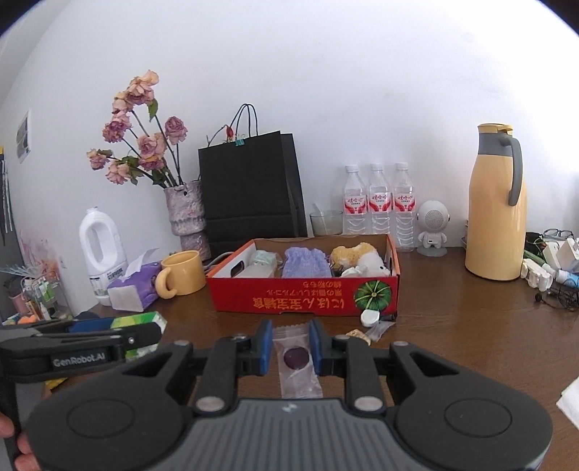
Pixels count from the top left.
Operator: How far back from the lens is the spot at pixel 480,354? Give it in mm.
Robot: Approx. 277 mm
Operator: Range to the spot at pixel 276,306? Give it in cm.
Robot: Approx. 45.2 cm
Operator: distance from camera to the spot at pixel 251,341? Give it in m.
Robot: Approx. 0.103 m
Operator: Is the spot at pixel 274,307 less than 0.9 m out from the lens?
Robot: Yep
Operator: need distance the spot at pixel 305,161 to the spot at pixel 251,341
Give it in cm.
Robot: Approx. 66.5 cm
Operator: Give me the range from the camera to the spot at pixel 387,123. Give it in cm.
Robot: Approx. 59.5 cm
